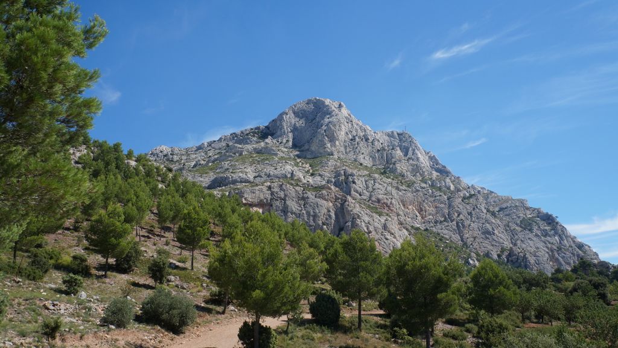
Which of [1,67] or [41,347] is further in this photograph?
[41,347]

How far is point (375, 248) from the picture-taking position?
108 feet

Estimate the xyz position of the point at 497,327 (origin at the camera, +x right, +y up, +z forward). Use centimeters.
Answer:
(1694, -1379, 2778)

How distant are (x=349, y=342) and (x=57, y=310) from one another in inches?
791

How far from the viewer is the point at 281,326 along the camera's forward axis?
27.9 meters

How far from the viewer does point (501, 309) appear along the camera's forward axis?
135 ft

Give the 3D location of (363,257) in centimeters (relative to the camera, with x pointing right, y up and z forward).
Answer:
(550, -852, 3152)

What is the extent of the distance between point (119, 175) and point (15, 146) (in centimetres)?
6532

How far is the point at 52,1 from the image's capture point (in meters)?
9.12

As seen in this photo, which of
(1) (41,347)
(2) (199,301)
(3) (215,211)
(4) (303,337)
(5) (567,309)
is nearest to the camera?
(1) (41,347)

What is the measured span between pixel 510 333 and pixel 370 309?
72.1ft

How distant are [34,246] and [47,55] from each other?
3106 centimetres

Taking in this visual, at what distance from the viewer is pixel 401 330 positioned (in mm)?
26453

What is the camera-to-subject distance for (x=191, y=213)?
4241 centimetres

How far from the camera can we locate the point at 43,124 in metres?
7.82

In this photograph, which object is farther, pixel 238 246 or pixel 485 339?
pixel 485 339

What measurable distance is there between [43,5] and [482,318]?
132 feet

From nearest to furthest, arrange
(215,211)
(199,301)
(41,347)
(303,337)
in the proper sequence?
(41,347) → (303,337) → (199,301) → (215,211)

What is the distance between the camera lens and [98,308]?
68.3 ft

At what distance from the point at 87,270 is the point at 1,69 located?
2784 centimetres

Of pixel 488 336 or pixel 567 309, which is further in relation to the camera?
pixel 567 309

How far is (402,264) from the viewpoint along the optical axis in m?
26.8

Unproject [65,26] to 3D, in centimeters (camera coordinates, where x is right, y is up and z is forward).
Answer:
(-643, 390, 817)
